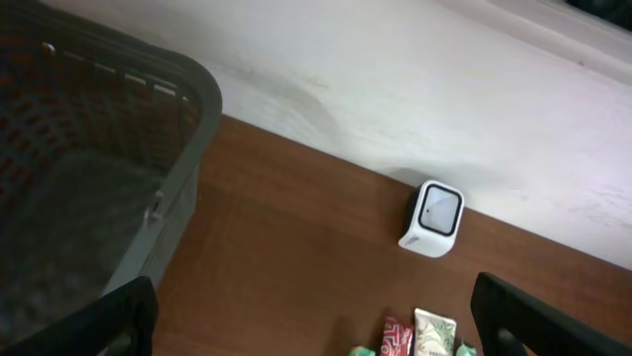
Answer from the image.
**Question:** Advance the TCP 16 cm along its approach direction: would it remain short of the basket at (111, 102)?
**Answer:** yes

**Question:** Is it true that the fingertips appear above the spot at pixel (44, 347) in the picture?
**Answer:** yes

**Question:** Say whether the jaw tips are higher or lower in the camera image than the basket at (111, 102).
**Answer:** lower

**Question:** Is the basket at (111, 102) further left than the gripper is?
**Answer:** yes

